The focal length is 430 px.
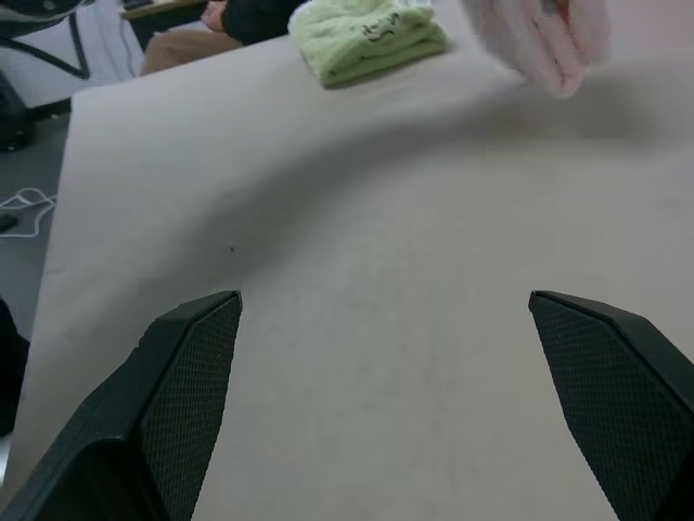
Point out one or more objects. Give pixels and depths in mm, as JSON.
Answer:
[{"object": "towel", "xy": [543, 39], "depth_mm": 313}]

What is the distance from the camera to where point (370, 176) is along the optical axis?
33.2 cm

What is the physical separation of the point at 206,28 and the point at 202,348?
1.051 m

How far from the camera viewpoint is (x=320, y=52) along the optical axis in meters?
0.477

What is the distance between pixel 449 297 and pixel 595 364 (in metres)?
0.160

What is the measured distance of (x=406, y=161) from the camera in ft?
1.109

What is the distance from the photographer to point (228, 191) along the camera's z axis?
35.0 centimetres

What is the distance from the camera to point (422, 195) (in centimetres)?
30.5

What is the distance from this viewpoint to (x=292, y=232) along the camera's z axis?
11.85 inches

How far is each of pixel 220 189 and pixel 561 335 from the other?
0.312 metres

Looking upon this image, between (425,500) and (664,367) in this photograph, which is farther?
(425,500)

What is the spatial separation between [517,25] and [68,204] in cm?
39.7

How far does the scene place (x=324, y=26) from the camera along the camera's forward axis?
0.505 m

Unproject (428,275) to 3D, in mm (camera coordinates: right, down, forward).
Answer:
(51, 9, 251)

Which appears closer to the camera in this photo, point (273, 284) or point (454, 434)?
point (454, 434)

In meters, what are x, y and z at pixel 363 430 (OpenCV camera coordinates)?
(0.010, 0.078, 0.197)

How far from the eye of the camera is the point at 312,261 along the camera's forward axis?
278mm

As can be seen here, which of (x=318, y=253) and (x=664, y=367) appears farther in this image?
(x=318, y=253)
